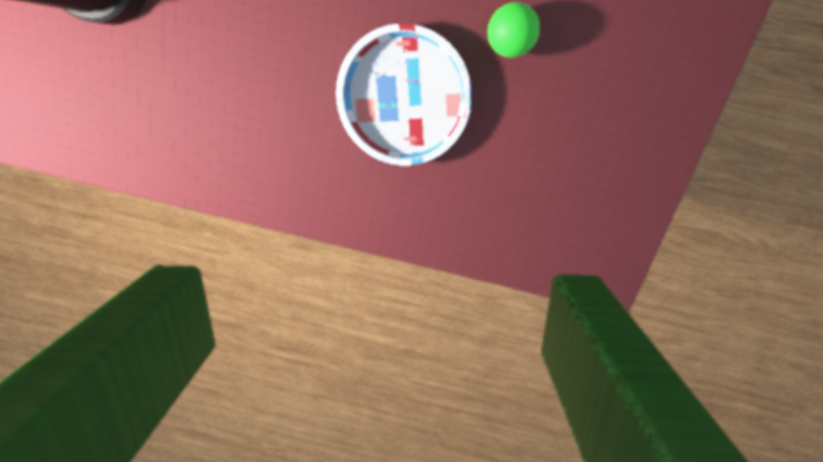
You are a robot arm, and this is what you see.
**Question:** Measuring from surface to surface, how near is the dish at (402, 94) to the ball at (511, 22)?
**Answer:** 27 mm.

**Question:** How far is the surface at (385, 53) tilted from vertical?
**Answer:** 89 deg.

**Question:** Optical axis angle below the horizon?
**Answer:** 67 deg.

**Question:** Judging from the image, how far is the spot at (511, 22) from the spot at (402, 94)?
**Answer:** 109 mm.

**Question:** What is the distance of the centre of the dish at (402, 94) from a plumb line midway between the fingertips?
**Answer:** 51 mm.

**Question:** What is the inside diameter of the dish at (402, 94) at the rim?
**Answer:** 108 mm.

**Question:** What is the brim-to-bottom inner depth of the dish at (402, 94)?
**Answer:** 15 mm.

